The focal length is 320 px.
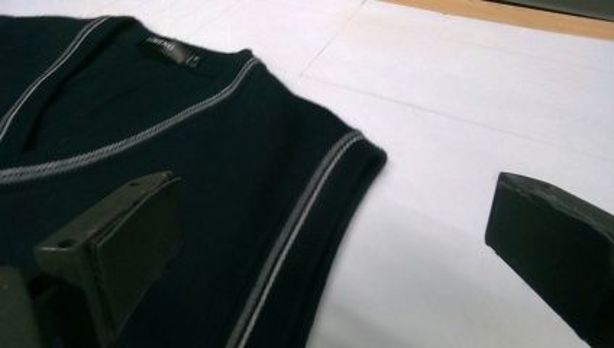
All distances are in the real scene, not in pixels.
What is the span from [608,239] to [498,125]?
16.5cm

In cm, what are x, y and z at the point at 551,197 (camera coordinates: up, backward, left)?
(-0.6, -7.4, -5.8)

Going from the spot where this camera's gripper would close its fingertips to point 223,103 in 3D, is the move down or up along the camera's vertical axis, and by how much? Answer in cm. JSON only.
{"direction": "up", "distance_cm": 5.3}

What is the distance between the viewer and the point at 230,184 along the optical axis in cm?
16.7

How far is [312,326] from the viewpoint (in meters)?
0.129

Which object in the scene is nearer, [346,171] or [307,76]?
[346,171]

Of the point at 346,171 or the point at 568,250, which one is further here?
the point at 346,171

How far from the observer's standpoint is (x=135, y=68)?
234 millimetres

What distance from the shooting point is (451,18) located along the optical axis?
29.9 centimetres

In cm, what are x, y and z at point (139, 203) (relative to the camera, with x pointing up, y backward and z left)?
(-0.7, -7.3, 3.9)

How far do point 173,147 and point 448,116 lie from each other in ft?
0.580

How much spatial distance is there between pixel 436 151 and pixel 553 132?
0.080 metres

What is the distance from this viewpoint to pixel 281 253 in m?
0.143

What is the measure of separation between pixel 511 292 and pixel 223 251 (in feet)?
0.426

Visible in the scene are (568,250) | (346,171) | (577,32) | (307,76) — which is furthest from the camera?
(577,32)

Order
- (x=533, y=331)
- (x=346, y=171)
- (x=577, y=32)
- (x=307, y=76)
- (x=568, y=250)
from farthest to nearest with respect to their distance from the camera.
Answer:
(x=577, y=32), (x=307, y=76), (x=346, y=171), (x=533, y=331), (x=568, y=250)

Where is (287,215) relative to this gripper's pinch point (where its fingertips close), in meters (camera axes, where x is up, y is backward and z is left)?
(-0.014, -0.042, 0.018)

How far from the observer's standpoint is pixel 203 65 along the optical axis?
0.236m

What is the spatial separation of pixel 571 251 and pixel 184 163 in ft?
0.555

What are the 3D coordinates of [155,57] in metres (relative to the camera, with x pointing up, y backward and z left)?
(0.090, -0.242, 0.117)

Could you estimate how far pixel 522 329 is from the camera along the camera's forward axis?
5.06 inches

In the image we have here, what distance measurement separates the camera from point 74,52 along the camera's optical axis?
0.817 ft

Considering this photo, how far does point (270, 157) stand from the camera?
17.7 centimetres

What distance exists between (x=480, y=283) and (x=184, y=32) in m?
0.295

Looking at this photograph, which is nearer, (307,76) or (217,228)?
(217,228)

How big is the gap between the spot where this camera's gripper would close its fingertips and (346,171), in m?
0.060

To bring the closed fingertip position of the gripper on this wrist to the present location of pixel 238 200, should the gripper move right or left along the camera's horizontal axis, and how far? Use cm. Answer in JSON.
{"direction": "left", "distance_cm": 4.4}
